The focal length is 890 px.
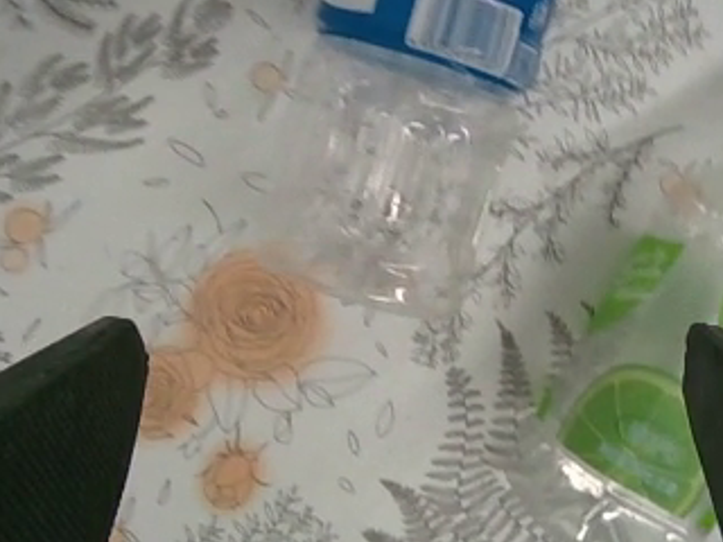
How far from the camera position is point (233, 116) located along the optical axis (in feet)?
0.94

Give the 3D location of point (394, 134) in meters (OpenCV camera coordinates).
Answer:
(0.011, -0.045, 0.291)

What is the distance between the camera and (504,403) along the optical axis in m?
0.31

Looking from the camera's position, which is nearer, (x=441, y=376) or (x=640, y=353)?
(x=640, y=353)

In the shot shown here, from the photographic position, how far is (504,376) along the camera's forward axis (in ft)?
1.01

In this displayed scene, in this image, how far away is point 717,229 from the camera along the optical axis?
30.7 cm

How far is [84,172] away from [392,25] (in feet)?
0.38

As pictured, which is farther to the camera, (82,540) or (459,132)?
(459,132)

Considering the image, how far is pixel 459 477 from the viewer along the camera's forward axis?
1.024ft

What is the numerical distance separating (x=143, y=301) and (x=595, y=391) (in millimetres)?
146

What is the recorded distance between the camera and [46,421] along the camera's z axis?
0.12m

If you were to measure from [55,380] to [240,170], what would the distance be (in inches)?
6.91

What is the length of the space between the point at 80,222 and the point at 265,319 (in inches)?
2.63

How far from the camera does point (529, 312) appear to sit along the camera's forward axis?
12.04 inches

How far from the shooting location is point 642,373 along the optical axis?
0.26m

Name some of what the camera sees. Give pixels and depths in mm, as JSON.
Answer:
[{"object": "blue-labelled bottle", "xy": [434, 23], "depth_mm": 227}, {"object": "green-tinted bottle", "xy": [633, 434], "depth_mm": 257}]

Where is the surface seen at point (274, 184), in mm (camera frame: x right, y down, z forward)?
(-28, -29, 290)

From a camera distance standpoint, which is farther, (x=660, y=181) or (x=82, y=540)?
(x=660, y=181)
